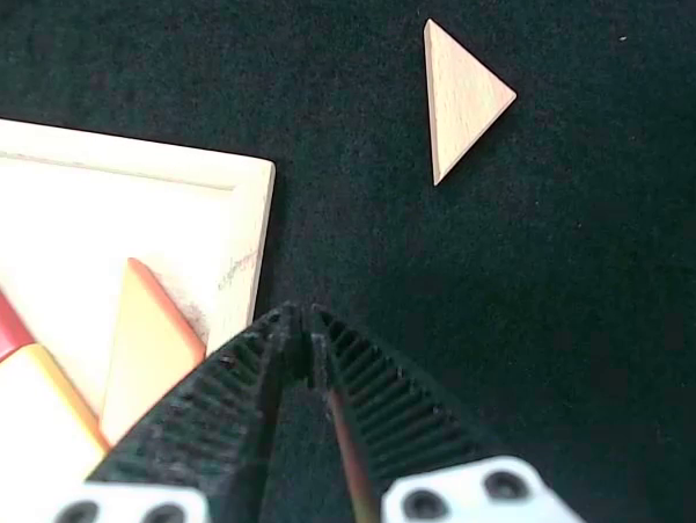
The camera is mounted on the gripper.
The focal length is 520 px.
Taking depth into account, pixel (118,516) and pixel (534,376) are 12 cm apart.
Taking depth into account, pixel (337,175) and pixel (271,30) are 5 cm apart.
Taking depth into account, pixel (105,491) and pixel (58,137) are 12 cm apart.
Looking at pixel (58,477) and pixel (105,491), the camera sits closer to pixel (105,491).
The camera sees pixel (58,137) at a depth of 16 cm.
From where the picture was taken, pixel (118,516) is about 7 cm away.
From the look of it, pixel (534,376) is 16 cm from the camera.
From the look of it, pixel (271,30) is 16 cm from the camera.
